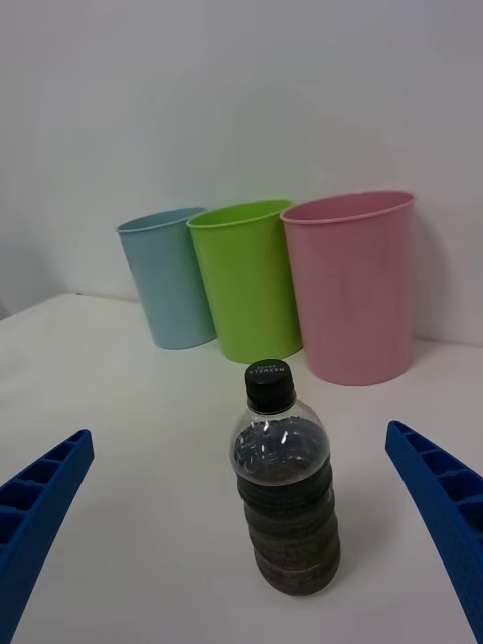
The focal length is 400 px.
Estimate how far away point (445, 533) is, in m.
0.10
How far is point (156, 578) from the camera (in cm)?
33.2
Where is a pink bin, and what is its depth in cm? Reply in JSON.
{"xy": [351, 274], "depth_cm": 46.0}
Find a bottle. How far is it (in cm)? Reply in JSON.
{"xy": [281, 457], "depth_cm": 25.0}
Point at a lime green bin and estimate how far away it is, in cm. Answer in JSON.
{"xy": [244, 263], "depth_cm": 55.5}
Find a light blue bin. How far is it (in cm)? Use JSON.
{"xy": [163, 263], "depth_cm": 65.2}
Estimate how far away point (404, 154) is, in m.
0.50
